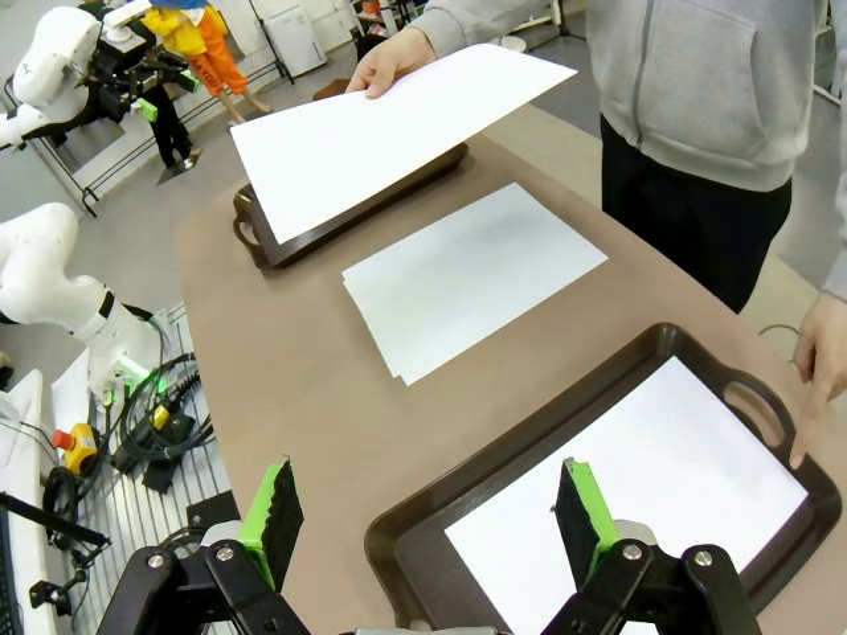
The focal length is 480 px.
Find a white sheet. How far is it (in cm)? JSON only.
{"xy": [447, 285], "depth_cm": 61.3}
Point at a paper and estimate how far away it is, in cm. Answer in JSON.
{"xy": [680, 468], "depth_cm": 39.6}
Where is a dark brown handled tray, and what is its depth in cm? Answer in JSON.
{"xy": [428, 582], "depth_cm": 40.1}
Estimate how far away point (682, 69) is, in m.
0.456
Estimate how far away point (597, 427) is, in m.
0.445
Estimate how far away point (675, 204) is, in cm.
66.1
